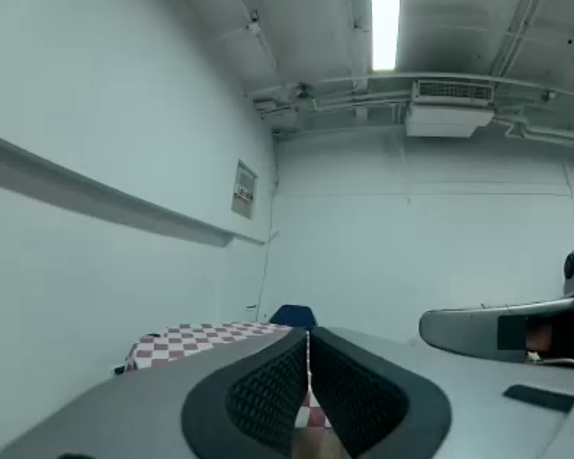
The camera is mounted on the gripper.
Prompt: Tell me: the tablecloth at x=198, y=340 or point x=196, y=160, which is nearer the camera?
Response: the tablecloth at x=198, y=340

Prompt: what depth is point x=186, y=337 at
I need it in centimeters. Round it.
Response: 100 centimeters

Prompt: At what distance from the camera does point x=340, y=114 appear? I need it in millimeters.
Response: 2620 millimeters

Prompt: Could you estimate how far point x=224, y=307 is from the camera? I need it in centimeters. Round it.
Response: 203 centimeters

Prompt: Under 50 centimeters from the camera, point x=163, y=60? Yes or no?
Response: no

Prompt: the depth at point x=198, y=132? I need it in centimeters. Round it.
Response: 151 centimeters

